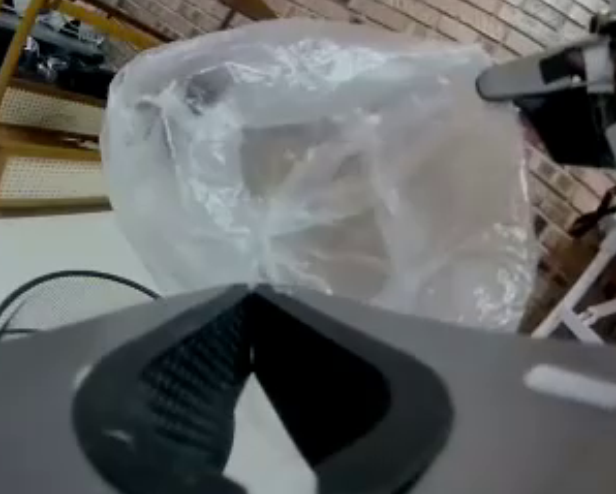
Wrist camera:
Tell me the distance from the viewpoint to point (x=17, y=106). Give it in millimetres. Its depth is about 505 millimeters.
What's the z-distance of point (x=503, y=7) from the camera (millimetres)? I'd estimate 633 millimeters.
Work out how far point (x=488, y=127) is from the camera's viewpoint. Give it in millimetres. Close to 229 millimeters.
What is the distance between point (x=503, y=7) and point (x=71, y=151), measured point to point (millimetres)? approx 1116 millimeters
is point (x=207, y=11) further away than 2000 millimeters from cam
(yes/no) No
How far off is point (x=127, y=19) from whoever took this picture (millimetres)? It's roughly 558 millimeters from the lens.
